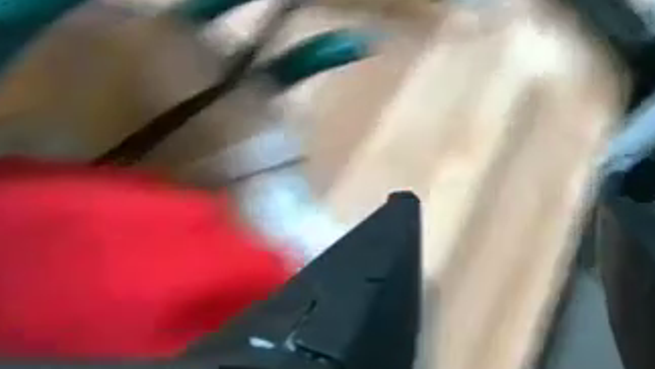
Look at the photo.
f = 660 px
depth of the surface at (645, 187): 71.6 centimetres
the surface at (337, 207) camera distance: 41.5 centimetres
depth of the surface at (459, 313): 44.3 centimetres
